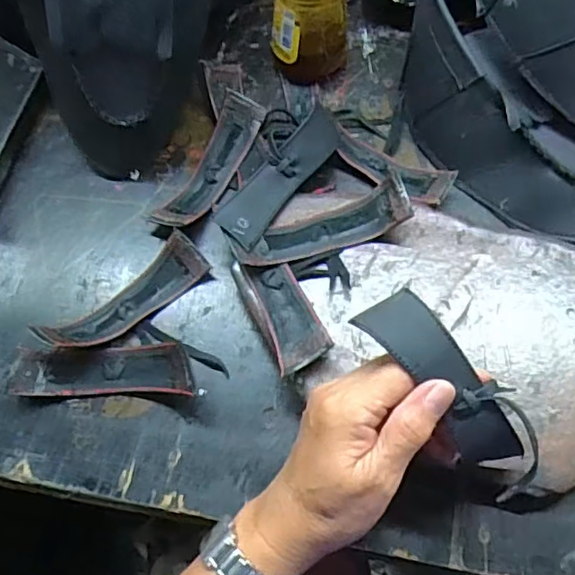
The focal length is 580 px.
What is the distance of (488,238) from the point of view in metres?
0.405

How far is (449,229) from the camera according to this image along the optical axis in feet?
1.344

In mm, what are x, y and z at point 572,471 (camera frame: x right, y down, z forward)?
(166, 107, 339)

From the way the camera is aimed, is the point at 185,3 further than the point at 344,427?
Yes

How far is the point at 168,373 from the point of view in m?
0.373

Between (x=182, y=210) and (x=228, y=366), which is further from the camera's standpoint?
(x=182, y=210)

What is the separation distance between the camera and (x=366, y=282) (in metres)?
0.395

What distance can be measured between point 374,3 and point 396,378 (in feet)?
1.277

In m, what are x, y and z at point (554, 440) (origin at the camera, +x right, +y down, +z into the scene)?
(0.159, 0.091, 0.346)

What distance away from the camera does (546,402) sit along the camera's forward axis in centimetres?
35.6

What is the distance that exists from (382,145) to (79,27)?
0.775ft

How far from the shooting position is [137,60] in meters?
0.402

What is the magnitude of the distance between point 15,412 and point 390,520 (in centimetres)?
25.0

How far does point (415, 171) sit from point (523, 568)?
0.280 m

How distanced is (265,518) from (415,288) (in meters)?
0.177

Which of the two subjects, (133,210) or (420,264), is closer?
(420,264)

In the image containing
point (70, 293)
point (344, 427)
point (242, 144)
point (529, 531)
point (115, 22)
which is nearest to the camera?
point (344, 427)

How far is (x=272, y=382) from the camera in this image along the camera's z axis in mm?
389

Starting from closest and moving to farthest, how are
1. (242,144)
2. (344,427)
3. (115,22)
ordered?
(344,427)
(115,22)
(242,144)

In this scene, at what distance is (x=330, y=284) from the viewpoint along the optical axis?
1.302 feet

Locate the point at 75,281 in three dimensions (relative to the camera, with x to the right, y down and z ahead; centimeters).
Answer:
(-15.5, -0.5, 42.4)

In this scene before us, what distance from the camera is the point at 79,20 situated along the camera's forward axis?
1.219ft

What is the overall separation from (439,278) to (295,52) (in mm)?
225
